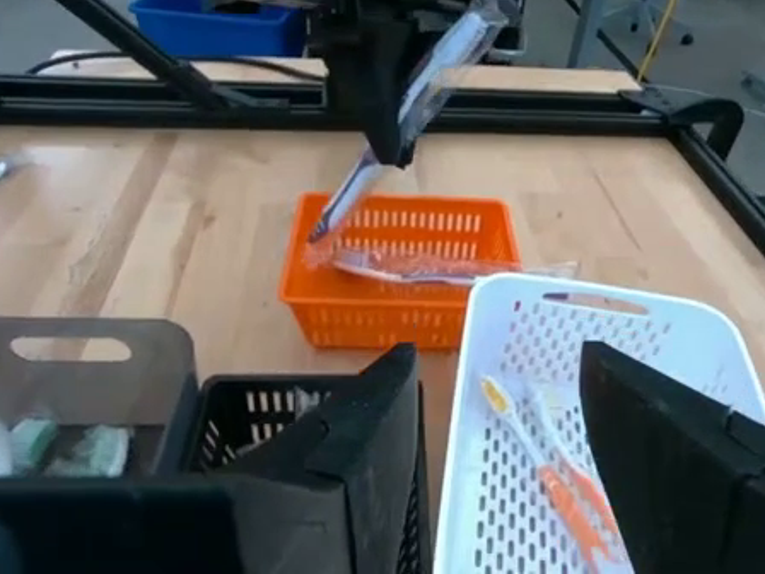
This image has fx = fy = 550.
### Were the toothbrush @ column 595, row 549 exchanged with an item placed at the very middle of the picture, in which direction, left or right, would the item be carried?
right

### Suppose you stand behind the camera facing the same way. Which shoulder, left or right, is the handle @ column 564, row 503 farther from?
left

